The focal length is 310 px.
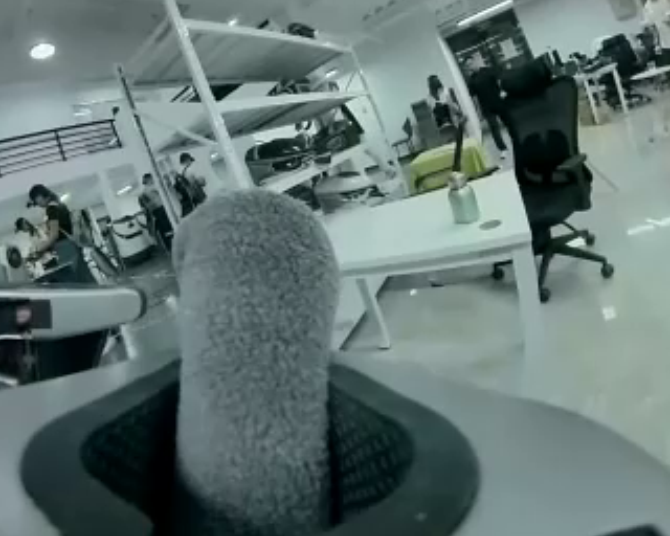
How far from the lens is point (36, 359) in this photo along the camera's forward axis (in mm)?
167

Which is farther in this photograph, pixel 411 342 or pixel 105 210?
pixel 105 210

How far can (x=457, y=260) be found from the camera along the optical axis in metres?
0.842

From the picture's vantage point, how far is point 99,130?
18.156 ft

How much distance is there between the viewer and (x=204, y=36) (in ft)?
3.885

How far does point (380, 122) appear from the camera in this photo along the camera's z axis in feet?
8.986

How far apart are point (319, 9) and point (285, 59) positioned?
7.551 ft

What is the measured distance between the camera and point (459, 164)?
6.136 feet

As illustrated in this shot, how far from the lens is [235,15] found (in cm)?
264.3

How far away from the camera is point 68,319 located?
0.495ft

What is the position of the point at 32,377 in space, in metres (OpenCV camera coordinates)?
(-0.212, 0.097, 0.169)

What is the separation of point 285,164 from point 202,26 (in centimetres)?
91.6

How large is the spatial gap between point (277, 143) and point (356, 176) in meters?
0.708

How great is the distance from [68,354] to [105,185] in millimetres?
7514

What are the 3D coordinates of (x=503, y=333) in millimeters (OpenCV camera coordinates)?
(829, 341, 1584)

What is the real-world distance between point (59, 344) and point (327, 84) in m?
2.714

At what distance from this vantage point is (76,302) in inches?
6.08

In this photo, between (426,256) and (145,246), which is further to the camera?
(145,246)

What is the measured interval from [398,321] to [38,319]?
198.0cm

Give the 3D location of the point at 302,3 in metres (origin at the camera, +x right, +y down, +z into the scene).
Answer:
(-0.209, -2.983, 2.827)

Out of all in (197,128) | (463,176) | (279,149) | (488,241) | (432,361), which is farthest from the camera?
(279,149)

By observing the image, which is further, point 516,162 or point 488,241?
point 516,162

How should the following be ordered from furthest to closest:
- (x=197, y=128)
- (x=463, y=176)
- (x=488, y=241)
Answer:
(x=197, y=128), (x=463, y=176), (x=488, y=241)
